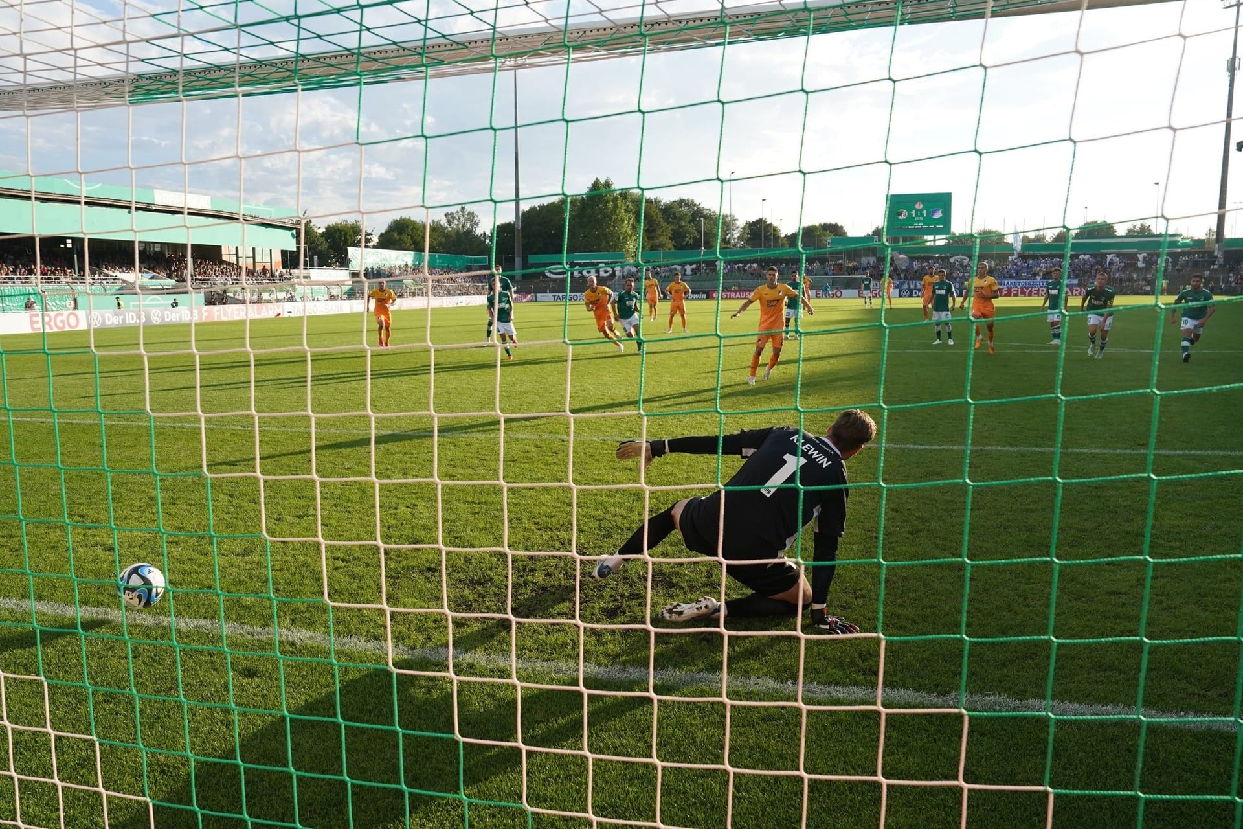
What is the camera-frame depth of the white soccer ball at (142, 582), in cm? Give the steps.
Opposite edges: (119, 584), (165, 584)
True size across the line of sight ~ 23.3 cm
Size in the image = 165 - 119 = 46 px
Focal length ~ 780 px
Distance from the camera = focal length * true size / size in the image = 780 * 23.3 / 46 = 395.1 cm
